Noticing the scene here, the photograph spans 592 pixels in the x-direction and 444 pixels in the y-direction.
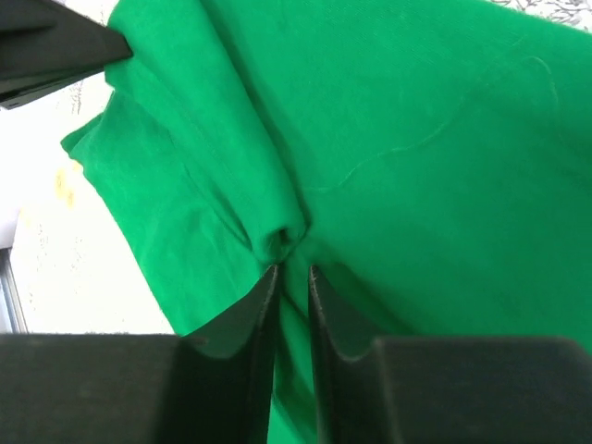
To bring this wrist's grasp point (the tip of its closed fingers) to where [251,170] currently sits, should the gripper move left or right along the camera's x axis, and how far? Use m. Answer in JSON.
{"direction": "left", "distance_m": 0.019}

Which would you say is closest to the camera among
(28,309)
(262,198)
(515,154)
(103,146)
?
(515,154)

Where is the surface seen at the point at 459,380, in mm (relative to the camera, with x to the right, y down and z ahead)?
(14, 13, 31)

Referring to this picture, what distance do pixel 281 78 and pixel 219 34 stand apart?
0.058 meters

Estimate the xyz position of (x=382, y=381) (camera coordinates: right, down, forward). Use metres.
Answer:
(0.008, 0.015, 0.034)

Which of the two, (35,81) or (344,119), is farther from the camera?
(35,81)

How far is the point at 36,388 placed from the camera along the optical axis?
0.031 meters

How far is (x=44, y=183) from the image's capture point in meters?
0.444

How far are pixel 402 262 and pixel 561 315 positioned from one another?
49 millimetres

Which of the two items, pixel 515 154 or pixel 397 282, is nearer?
pixel 515 154

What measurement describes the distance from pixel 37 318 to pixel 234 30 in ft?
1.499

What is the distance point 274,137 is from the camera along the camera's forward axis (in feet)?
0.576

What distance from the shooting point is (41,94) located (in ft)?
0.689

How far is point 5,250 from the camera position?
58.5cm

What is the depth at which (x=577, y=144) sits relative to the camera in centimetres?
10.0

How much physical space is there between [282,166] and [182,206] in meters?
0.073

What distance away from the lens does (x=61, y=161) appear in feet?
1.318

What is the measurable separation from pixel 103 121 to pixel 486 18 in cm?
26.2

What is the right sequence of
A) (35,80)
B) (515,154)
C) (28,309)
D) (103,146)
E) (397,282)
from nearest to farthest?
1. (515,154)
2. (397,282)
3. (35,80)
4. (103,146)
5. (28,309)

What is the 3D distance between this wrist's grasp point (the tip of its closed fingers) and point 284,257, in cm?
1.9

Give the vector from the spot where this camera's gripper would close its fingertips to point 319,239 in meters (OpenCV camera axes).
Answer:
(0.011, -0.014, 0.008)

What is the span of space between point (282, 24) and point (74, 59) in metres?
0.112

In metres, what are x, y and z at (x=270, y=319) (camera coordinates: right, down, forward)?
(-0.007, 0.025, 0.099)

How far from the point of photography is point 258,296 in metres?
0.107

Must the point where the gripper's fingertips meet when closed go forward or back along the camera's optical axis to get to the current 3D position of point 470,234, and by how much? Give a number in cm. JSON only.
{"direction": "back", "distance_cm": 3.1}

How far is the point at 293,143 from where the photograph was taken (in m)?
0.168

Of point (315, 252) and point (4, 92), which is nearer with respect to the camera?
point (315, 252)
